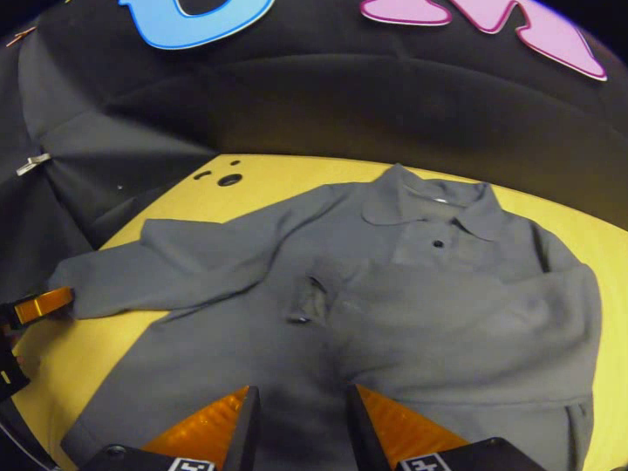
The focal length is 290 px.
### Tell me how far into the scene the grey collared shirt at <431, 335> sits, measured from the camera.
It's roughly 9.2 inches from the lens.

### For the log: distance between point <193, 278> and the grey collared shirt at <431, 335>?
Close to 10.7 inches.

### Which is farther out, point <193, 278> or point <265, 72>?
Point <265, 72> sits farther back.

